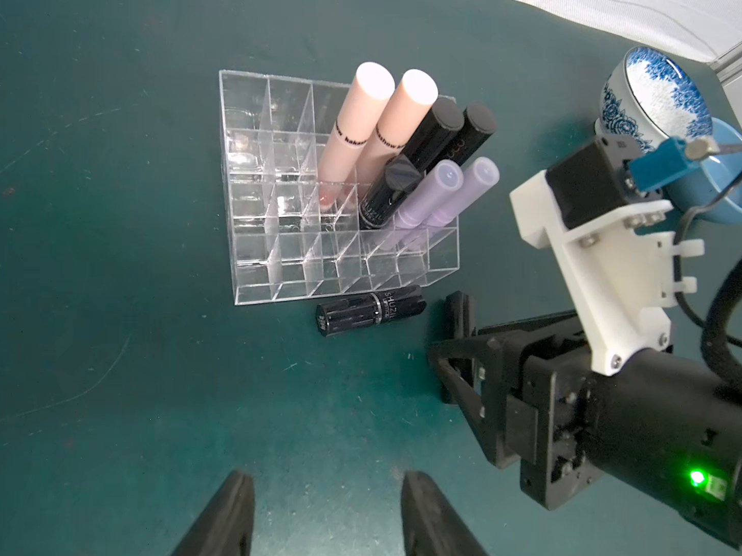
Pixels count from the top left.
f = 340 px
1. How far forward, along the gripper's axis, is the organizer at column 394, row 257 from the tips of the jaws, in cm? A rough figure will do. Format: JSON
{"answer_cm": 17}
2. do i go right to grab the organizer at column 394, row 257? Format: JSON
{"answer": true}
